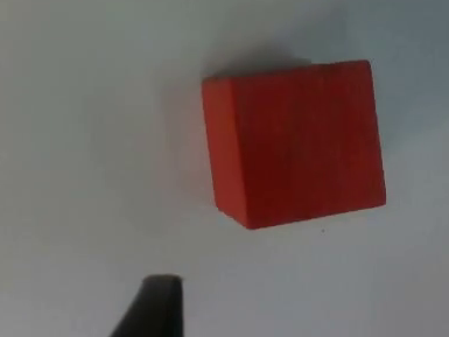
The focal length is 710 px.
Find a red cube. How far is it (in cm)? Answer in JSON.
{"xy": [295, 142], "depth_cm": 23.1}
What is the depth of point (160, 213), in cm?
27.1
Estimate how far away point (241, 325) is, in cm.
27.8
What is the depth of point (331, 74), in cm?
23.3
